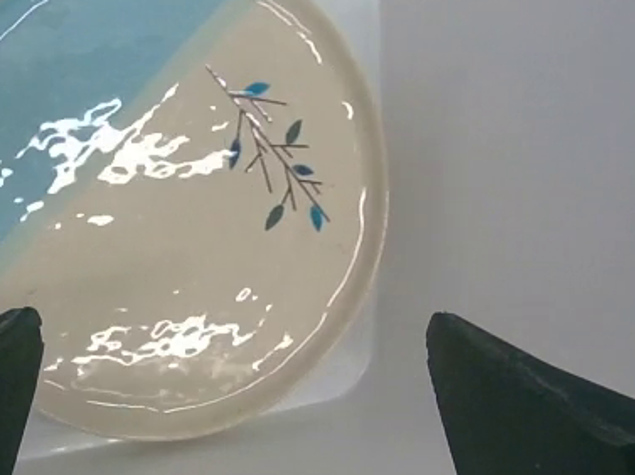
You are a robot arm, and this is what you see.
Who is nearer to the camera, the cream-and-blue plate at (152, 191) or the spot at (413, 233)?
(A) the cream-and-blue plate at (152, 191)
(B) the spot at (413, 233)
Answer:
A
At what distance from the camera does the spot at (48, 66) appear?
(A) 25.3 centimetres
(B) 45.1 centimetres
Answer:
A
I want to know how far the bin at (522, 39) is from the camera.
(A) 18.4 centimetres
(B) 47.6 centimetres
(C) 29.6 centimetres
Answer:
C
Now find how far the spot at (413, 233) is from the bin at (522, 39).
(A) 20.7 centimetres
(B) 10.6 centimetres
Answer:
B
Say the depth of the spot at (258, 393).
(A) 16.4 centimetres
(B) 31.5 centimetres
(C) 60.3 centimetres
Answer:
B
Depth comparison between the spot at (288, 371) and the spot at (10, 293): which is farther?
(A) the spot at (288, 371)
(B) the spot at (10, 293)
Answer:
A
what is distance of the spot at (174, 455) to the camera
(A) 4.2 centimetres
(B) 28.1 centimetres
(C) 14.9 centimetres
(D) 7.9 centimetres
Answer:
B
